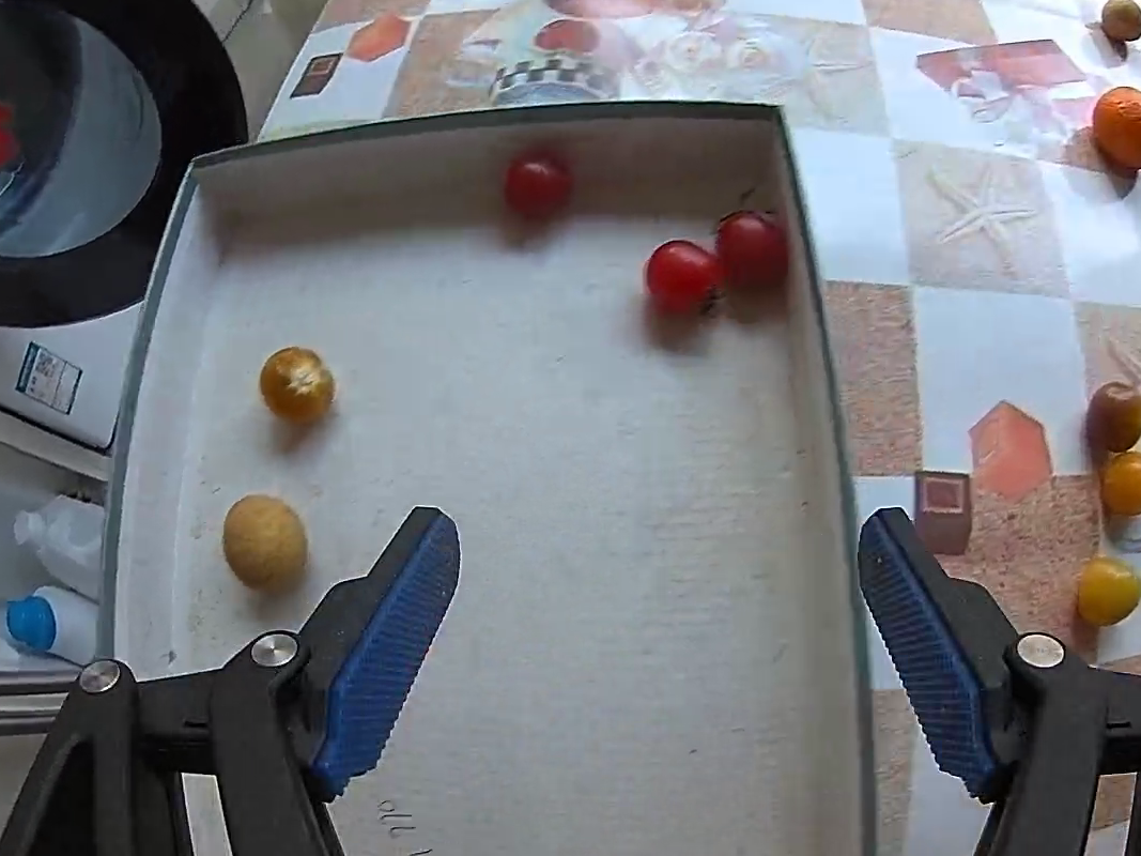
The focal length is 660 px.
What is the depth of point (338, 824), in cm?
13.7
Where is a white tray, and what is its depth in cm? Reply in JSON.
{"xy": [618, 786], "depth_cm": 14.6}
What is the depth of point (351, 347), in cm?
19.6
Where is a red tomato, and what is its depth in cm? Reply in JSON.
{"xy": [749, 241], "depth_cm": 19.3}
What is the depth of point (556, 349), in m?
0.196
